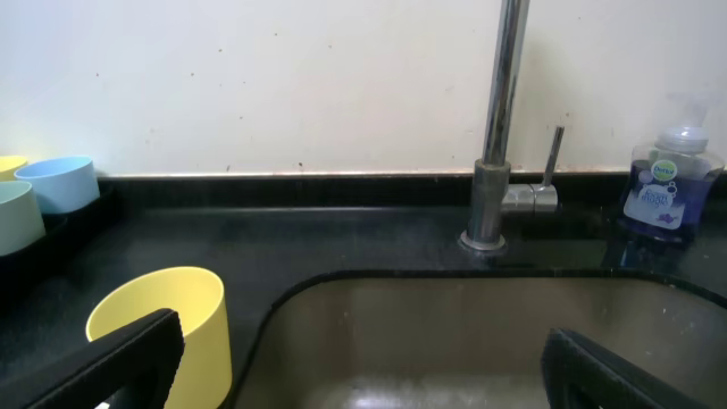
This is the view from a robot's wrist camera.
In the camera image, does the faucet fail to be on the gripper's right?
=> no
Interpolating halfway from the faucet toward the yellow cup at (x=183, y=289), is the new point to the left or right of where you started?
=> left
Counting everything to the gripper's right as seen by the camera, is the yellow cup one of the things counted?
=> no
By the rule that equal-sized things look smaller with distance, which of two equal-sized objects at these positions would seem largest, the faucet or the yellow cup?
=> the yellow cup
